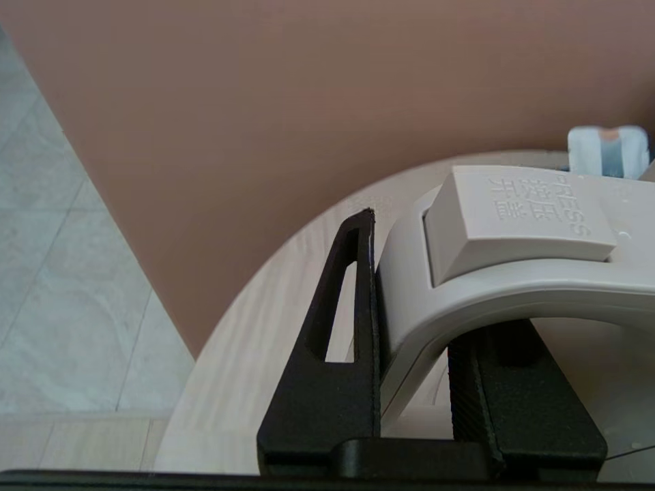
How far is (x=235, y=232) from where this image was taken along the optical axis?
55.0 centimetres

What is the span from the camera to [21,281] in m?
1.23

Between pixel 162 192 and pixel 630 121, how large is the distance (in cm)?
48.9

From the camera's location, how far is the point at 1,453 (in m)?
0.97

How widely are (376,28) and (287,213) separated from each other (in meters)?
0.23

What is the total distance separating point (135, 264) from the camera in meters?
1.27

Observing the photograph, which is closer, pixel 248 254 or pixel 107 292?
pixel 248 254

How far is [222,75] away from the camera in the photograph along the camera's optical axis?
1.275 ft

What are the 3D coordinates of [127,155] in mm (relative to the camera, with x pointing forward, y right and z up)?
(463, -196, 89)

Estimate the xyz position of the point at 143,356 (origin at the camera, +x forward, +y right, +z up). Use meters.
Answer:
(1.095, -0.431, -0.262)

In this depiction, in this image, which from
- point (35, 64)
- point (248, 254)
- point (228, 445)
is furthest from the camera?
point (248, 254)

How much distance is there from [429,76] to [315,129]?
0.383 ft

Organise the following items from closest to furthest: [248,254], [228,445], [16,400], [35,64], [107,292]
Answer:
[228,445] < [35,64] < [248,254] < [16,400] < [107,292]

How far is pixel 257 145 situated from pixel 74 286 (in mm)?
987

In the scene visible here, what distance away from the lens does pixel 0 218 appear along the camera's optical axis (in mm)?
1362

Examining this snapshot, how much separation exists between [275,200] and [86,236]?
1.02 meters

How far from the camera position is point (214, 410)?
26.8 cm

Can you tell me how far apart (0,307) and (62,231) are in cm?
25.5

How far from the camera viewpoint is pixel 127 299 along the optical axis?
119.1cm

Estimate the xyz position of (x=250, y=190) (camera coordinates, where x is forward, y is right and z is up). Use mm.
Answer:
(496, -82, 60)

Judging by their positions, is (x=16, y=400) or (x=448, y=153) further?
(x=16, y=400)

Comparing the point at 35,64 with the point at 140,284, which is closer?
the point at 35,64

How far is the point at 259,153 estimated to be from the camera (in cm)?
45.6
